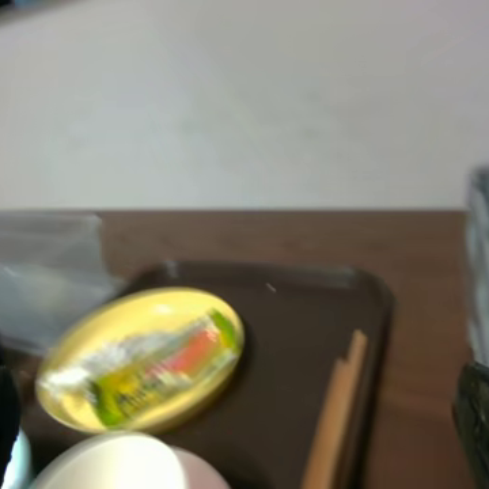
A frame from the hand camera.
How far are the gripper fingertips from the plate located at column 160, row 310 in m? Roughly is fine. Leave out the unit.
0.38
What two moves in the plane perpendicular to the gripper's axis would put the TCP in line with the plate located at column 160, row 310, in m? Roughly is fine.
left by 0.07 and down by 0.19
